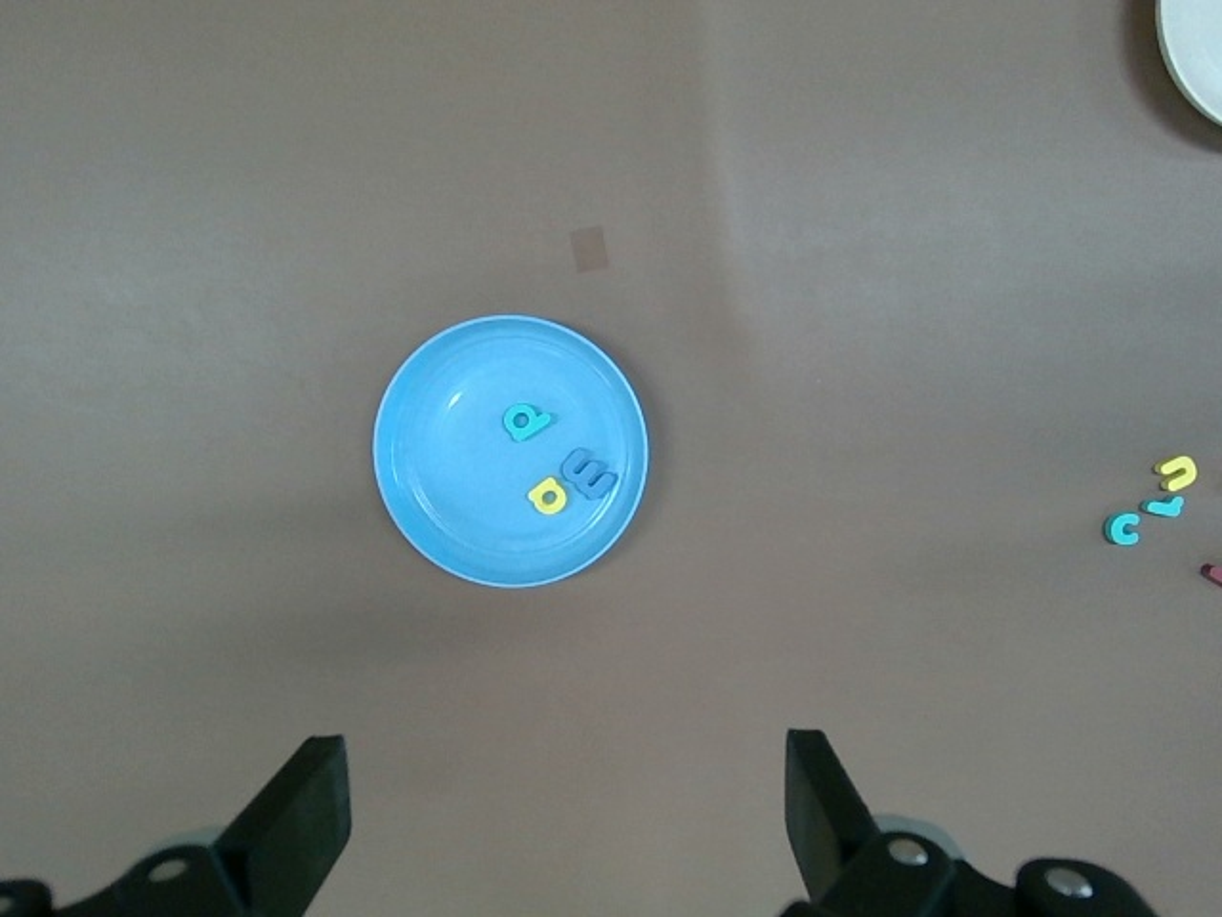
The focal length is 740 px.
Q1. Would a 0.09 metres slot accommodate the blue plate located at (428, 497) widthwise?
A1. No.

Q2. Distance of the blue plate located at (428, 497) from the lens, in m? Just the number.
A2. 0.556

